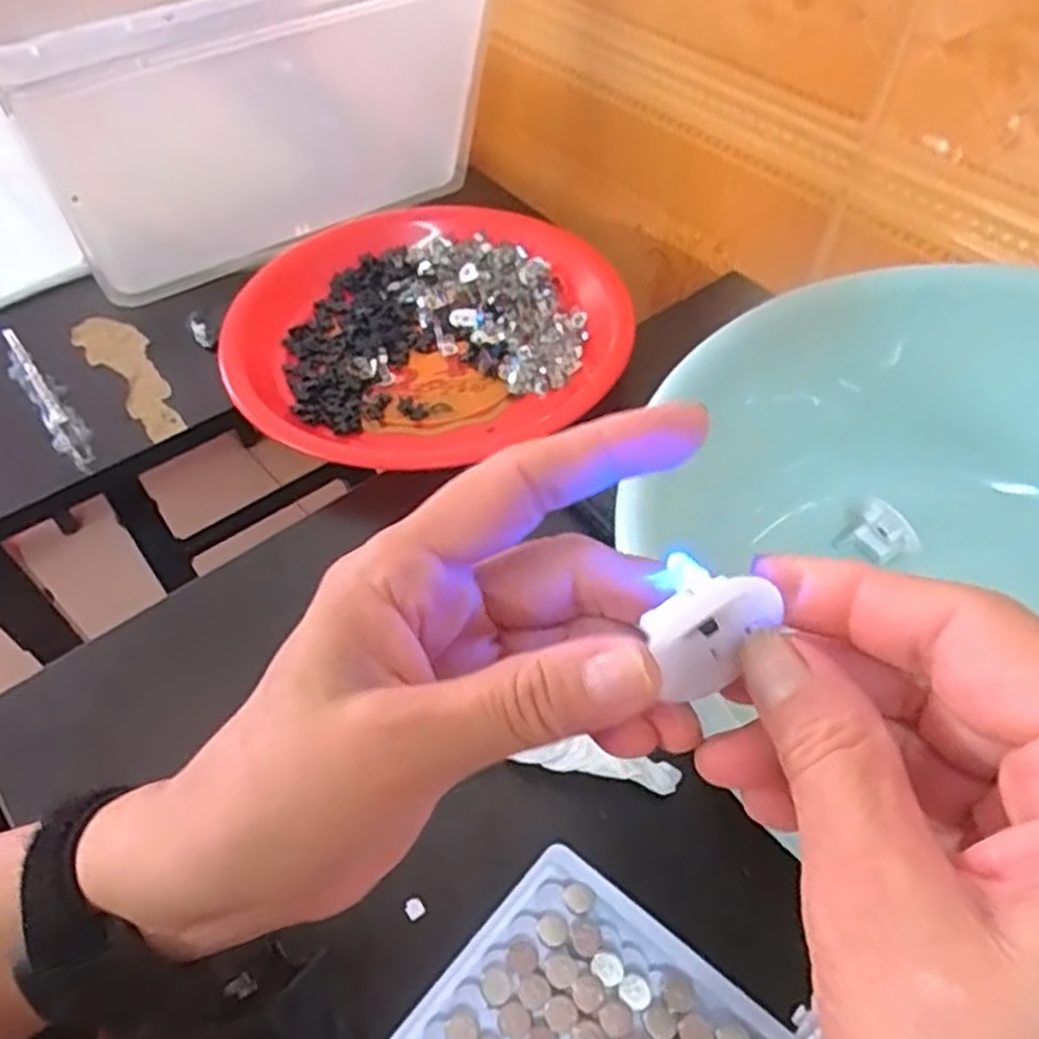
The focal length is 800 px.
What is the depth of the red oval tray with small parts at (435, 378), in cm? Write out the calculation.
Edge pixels: (218, 360), (633, 315)
Physical span: about 24.8 cm
Span in pixels = sqrt((633 - 218)^2 + (360 - 315)^2) = 417 px
Distance = focal length * physical span / span in pixels = 800 * 24.8 / 417 = 47.6 cm
